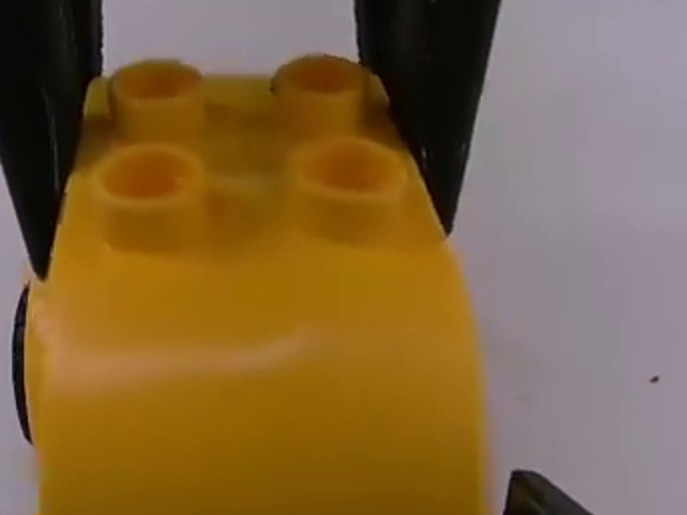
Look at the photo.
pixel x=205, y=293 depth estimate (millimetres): 63
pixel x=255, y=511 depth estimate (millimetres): 60
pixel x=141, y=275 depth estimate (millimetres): 64
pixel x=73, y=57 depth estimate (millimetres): 74
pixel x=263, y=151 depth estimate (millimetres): 77
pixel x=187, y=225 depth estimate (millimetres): 66
